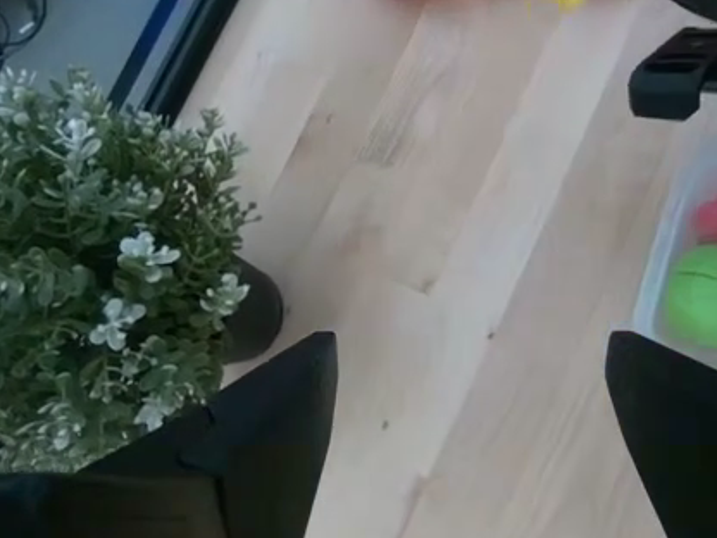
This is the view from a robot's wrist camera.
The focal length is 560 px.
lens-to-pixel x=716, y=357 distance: 27.5 centimeters
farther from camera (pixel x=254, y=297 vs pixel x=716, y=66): Pixel x=254, y=297
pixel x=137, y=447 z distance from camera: 6.7 centimeters
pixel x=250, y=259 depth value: 40.5 centimeters
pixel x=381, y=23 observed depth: 40.3 centimeters
